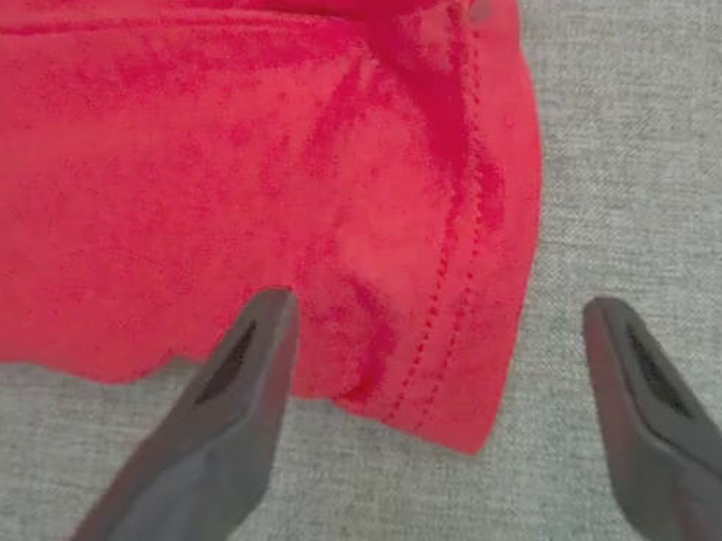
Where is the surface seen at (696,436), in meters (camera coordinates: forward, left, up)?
(0.079, -0.038, -0.019)

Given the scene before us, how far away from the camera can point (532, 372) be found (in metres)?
0.132

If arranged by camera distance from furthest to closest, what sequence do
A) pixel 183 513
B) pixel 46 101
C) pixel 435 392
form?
pixel 46 101, pixel 435 392, pixel 183 513

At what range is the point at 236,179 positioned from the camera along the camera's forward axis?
0.460ft

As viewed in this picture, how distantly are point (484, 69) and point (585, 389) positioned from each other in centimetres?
6.2

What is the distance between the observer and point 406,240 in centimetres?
13.1

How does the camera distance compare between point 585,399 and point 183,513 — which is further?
point 585,399

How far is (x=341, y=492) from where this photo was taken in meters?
0.133

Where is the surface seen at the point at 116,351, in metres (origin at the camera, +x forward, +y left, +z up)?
(0.141, 0.046, -0.015)

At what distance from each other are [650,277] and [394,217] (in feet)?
0.162

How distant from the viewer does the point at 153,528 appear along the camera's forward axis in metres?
0.070

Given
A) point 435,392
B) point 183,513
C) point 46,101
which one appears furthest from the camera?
point 46,101

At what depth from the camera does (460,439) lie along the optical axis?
130 millimetres

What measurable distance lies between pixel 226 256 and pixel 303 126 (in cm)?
2.9

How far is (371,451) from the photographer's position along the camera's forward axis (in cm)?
13.4

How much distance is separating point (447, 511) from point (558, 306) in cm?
4.2

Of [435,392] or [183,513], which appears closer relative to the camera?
[183,513]

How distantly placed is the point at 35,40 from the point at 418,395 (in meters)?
0.107

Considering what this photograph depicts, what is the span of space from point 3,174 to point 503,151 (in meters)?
0.098

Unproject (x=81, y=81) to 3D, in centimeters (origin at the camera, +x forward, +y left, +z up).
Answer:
(15.0, 5.6, 3.8)

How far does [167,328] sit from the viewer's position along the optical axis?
0.456 ft

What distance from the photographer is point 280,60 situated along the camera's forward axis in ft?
0.471
